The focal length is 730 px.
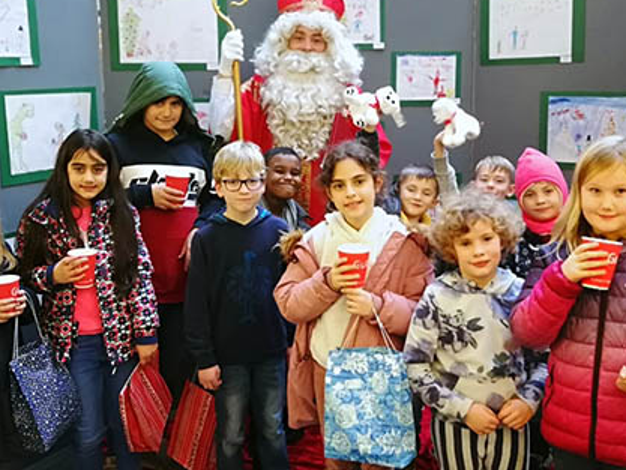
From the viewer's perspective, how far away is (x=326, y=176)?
2.79 m

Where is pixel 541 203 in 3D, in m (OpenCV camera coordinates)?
(1.01, -0.14, 3.22)

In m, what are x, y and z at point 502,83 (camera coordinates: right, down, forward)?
(1.21, -0.97, 4.68)

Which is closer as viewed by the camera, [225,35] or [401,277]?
[401,277]

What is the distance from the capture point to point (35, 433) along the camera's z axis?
2.85 metres

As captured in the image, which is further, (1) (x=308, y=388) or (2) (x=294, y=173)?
(2) (x=294, y=173)

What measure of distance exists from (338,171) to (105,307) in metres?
1.12

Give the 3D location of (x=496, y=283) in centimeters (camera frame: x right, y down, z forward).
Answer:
(62, 16, 248)

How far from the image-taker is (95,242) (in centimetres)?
299

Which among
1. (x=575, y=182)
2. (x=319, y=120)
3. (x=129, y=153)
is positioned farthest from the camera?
(x=319, y=120)

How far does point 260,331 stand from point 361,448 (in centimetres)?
69

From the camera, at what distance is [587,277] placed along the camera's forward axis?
6.98 ft

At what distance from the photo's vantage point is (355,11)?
465 centimetres

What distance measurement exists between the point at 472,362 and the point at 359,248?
1.77 feet

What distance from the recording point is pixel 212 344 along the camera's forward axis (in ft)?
9.81

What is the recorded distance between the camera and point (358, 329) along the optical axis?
2.68 meters

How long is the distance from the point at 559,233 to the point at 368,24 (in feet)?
8.71

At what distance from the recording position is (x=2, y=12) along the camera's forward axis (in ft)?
11.7

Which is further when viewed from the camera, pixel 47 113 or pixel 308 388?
pixel 47 113

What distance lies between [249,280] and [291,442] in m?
1.34

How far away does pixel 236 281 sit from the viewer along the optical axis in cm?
297

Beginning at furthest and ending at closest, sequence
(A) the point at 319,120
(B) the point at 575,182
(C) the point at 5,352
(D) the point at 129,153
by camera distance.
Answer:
(A) the point at 319,120 → (D) the point at 129,153 → (C) the point at 5,352 → (B) the point at 575,182

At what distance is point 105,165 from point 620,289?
2.02 m
